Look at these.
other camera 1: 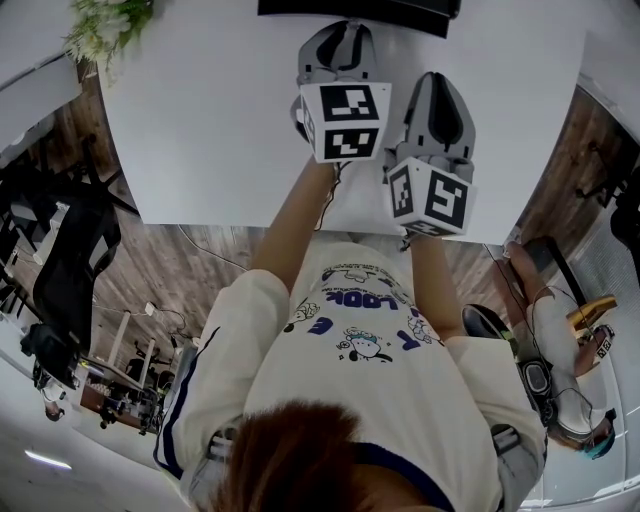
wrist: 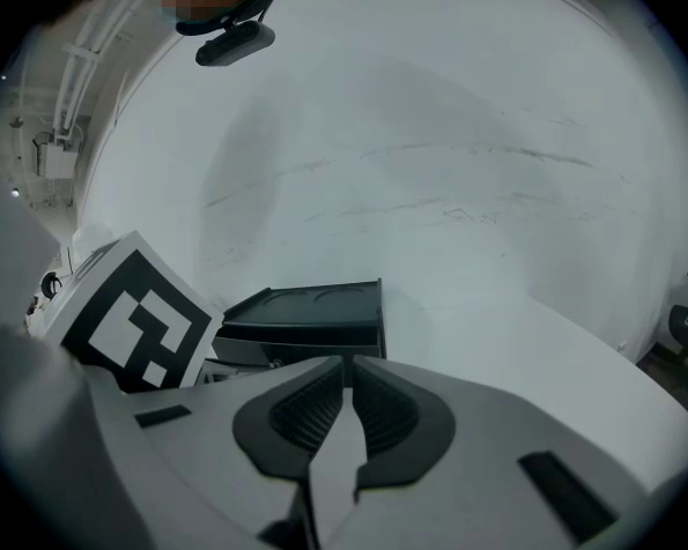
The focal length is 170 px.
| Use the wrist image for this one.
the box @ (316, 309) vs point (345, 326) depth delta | 5.3 centimeters. |
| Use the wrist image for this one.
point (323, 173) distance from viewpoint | 29.6 centimeters. |
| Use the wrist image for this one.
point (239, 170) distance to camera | 32.4 centimeters. |
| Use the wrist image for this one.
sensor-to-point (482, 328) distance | 30.3 centimeters. |
